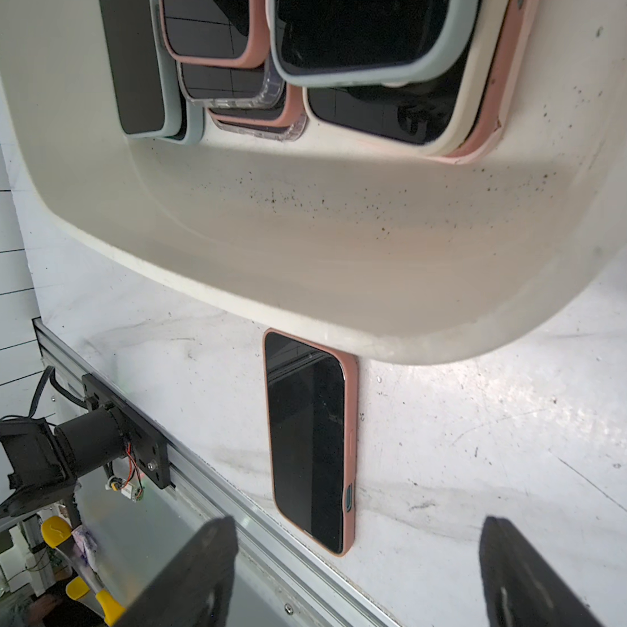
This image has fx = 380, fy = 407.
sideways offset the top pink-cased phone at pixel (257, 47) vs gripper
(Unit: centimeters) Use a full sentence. Measured sideways from the fingers, the position of the top pink-cased phone at pixel (257, 47) is 4.7 cm left.
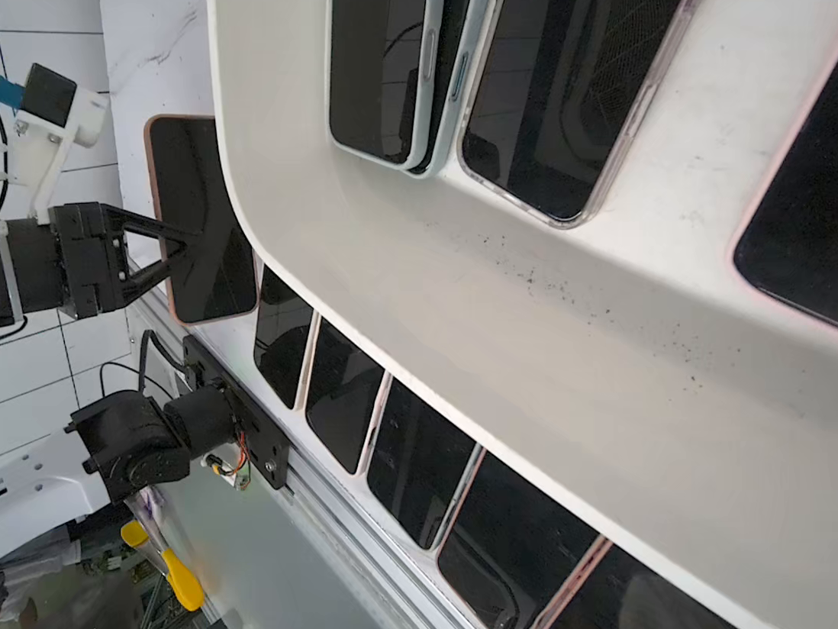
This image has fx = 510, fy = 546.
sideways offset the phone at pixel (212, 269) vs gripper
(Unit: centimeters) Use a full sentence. Measured sideways from the fingers, the position of the phone at pixel (212, 269) is 13.5 cm left.
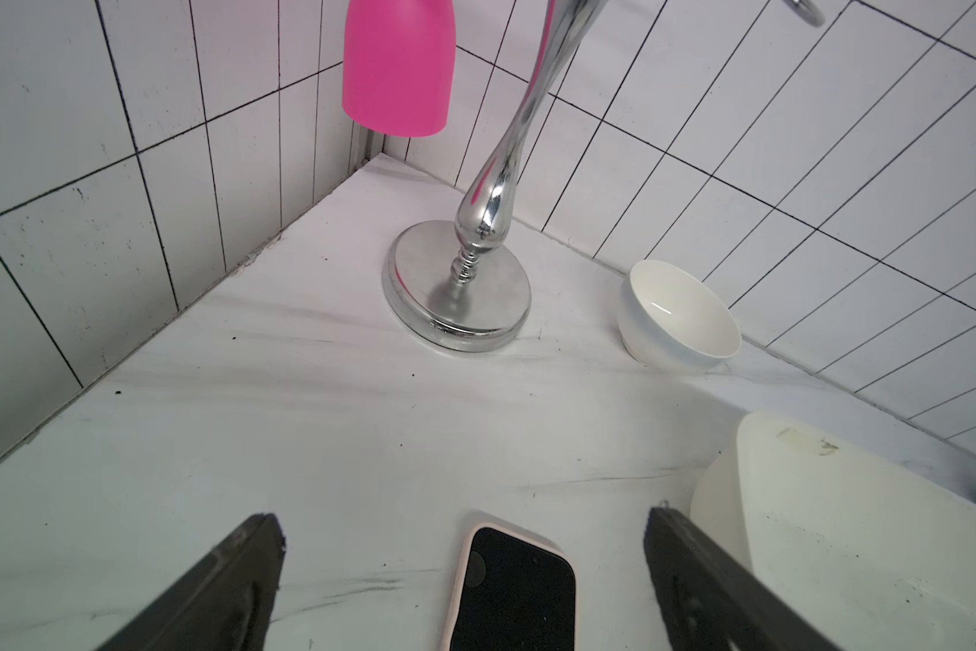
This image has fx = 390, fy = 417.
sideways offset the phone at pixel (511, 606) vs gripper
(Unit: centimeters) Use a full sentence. Measured sideways from the fingers, the position of the phone at pixel (511, 606) is 3.7 cm right.
